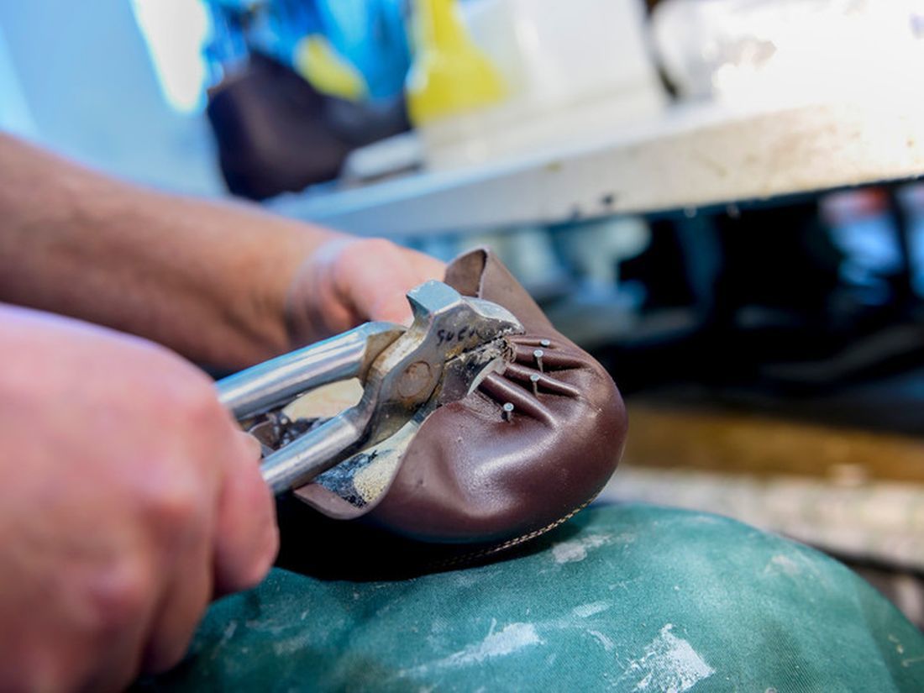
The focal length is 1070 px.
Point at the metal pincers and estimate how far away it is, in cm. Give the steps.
Location: (384, 372)
Opposite edges: (239, 419), (511, 314)
Span in pixels = sqrt((511 - 239)^2 + (419 - 314)^2) = 292 px
Physical span: about 11.2 cm
Distance from the camera = focal length * physical span / span in pixels = 1070 * 11.2 / 292 = 41.0 cm
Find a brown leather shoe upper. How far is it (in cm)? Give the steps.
Location: (499, 450)
Opposite edges: (416, 538), (580, 350)
Span in pixels = sqrt((580 - 416)^2 + (538 - 350)^2) = 249 px
Physical span: about 9.3 cm
Distance from the camera = focal length * physical span / span in pixels = 1070 * 9.3 / 249 = 40.0 cm
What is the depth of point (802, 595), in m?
0.435
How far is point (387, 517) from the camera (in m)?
0.371
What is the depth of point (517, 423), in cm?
41.1
